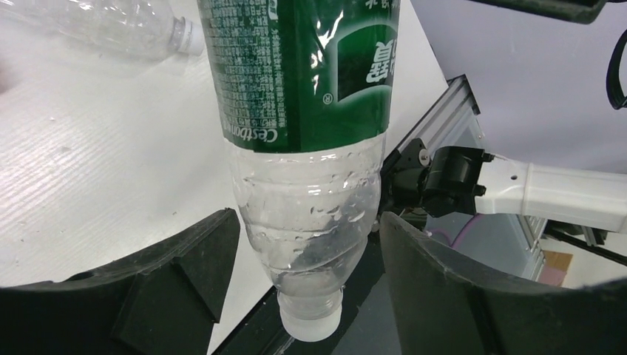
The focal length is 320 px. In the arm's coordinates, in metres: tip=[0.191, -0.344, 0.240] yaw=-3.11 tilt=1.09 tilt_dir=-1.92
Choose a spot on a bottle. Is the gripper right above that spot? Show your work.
Bottle: at (131, 26)
Spot straight below the gripper: (307, 216)
Error right in the picture ~ -0.063 m
Error up in the picture ~ 0.164 m
Picture right, in the arm's axes = (cos(yaw), sin(yaw)) = (cos(-3.11), sin(-3.11)) = (-1.000, -0.032)
Picture up, in the arm's axes = (-sin(yaw), cos(yaw)) = (0.032, -1.000)
Move = error right * picture right + error up * picture up = -0.063 * (-1.000, -0.032) + 0.164 * (0.032, -1.000) = (0.068, -0.162) m
Goal = tip + move = (0.191, -0.344) + (0.068, -0.162) = (0.259, -0.506) m
Distance to move = sqrt(0.068**2 + (-0.162)**2) = 0.176 m
Lined up (within 0.02 m)? 0.176 >= 0.02, so no
